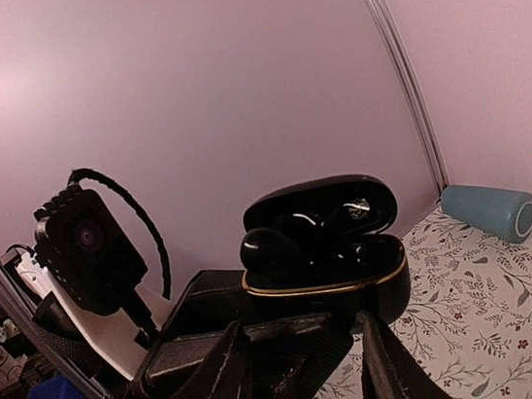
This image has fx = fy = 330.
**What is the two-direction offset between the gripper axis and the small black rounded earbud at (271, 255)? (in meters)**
left: 0.010 meters and up: 0.022 meters

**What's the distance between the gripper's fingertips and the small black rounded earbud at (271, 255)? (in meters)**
roughly 0.027 meters

